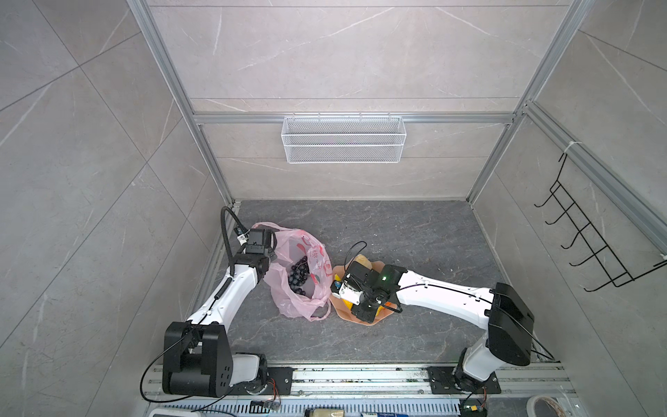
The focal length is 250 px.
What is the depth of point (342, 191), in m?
1.25
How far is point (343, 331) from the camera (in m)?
0.84
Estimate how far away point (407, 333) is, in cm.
84.1
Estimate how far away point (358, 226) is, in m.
1.13
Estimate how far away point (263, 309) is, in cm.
88.9
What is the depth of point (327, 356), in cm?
79.5
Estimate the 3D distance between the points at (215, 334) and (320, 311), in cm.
50.9
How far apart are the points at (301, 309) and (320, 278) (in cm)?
11.4
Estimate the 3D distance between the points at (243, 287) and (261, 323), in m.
0.38
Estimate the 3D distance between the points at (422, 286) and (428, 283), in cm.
1.5
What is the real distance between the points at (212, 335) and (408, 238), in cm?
84.9
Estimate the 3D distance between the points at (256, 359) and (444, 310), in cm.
47.3
